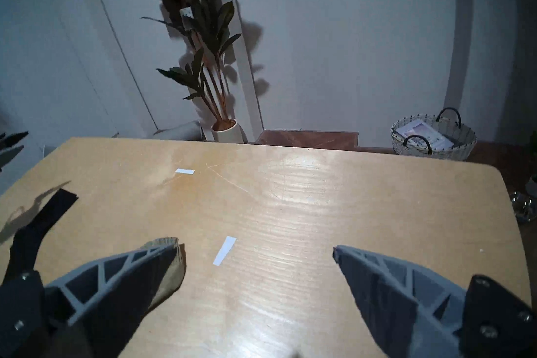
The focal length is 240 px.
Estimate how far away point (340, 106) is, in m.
1.703
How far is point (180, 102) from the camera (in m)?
2.252
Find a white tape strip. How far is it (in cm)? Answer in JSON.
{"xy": [228, 243], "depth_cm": 31.6}
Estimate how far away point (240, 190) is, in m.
0.392
